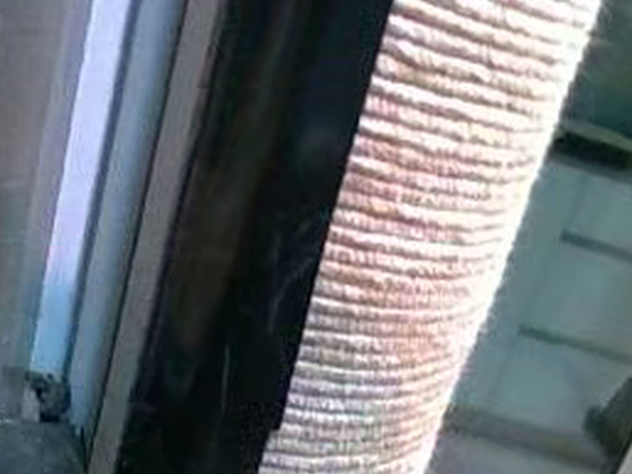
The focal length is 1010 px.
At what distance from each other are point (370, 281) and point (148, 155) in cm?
2.3

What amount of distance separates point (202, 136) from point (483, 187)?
0.097 feet

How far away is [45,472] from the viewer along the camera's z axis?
0.087m

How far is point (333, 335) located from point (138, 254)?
0.020m

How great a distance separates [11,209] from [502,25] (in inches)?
1.75

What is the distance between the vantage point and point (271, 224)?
0.084m

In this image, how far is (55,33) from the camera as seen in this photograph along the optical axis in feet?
0.269

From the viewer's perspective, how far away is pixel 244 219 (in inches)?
3.22

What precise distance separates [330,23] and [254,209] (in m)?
0.016

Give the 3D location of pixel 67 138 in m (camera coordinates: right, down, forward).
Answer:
(-0.021, -0.008, 0.087)

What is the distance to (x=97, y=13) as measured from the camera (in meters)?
0.084

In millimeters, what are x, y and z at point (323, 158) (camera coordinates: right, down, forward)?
(1, -6, 83)

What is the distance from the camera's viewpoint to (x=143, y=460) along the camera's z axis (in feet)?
0.305

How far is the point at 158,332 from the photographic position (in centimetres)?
9.0

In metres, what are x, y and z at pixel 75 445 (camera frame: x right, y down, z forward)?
(-0.023, 0.020, 0.093)

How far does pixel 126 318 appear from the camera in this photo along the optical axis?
0.091 metres

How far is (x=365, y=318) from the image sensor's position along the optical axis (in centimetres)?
9.4
